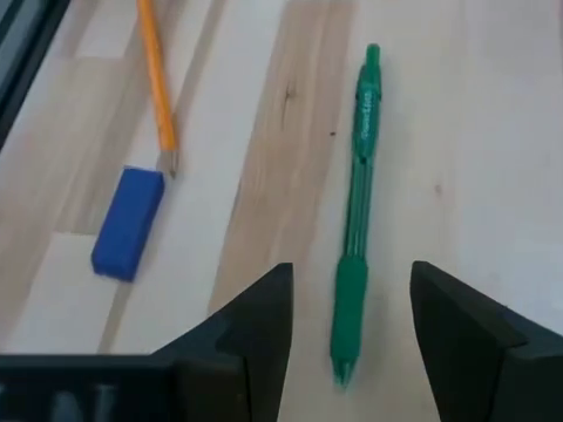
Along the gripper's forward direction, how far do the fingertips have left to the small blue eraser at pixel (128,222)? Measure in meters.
0.055 m.
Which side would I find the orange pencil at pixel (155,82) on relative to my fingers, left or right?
Left.
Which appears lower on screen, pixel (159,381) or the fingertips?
Pixel (159,381).
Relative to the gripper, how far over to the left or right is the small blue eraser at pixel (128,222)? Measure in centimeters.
8.8 cm left.
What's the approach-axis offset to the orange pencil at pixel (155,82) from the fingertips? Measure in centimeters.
10.8 cm.
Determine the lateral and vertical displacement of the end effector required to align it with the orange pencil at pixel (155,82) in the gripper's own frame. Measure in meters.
0.089 m left; 0.050 m up.
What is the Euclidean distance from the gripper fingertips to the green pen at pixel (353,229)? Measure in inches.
1.6 in.
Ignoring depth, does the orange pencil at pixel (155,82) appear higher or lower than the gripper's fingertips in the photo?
Higher.
